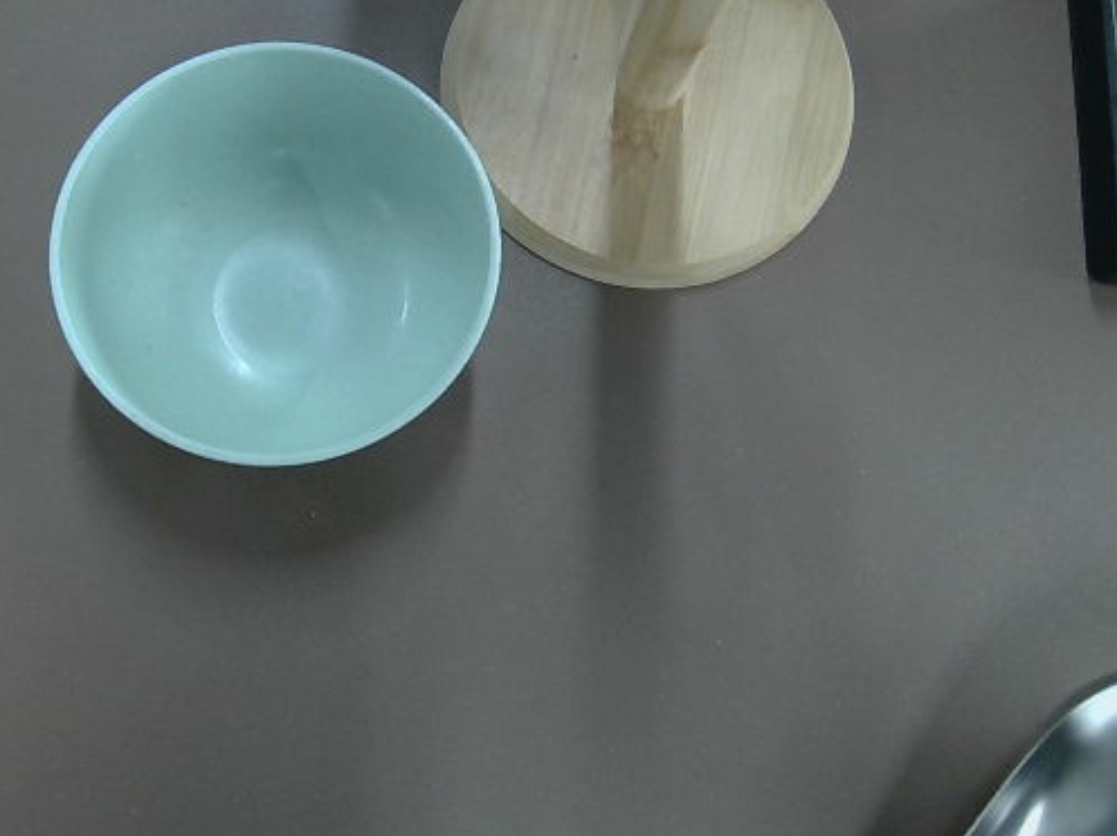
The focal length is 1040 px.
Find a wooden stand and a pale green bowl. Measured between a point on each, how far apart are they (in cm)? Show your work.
Wooden stand: pixel (646, 84), depth: about 35.9 cm
Pale green bowl: pixel (277, 230), depth: about 36.3 cm
Difference in the image plane: about 13.7 cm
Depth difference = 36.3 - 35.9 = 0.4 cm
Distance = sqrt(difference in the image plane^2 + depth difference^2) = sqrt(13.7^2 + 0.4^2) = 13.7 cm
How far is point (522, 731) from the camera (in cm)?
33.6
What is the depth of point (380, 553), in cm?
34.8
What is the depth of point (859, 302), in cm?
37.0
